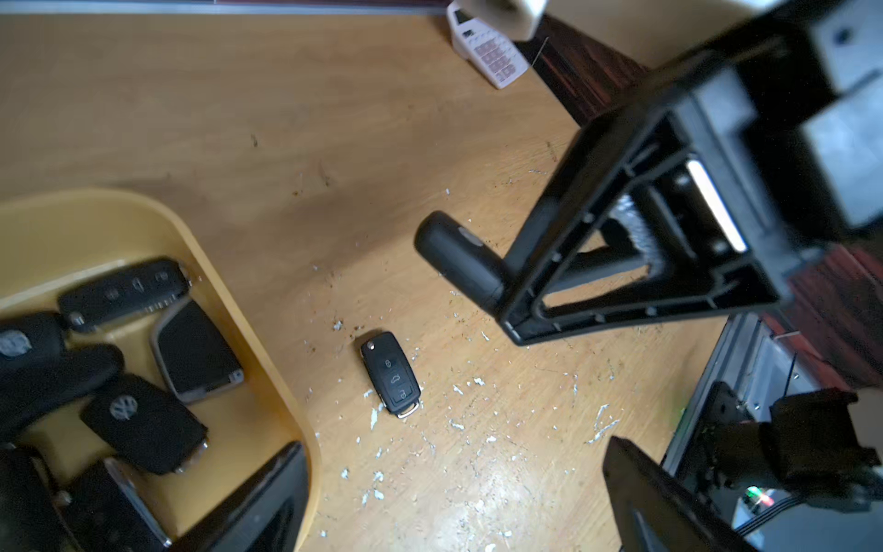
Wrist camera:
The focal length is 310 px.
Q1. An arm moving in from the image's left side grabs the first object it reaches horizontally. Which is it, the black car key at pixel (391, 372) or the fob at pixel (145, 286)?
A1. the fob

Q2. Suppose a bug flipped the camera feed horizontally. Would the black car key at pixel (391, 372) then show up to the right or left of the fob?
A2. left

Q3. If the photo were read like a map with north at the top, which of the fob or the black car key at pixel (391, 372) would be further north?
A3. the fob

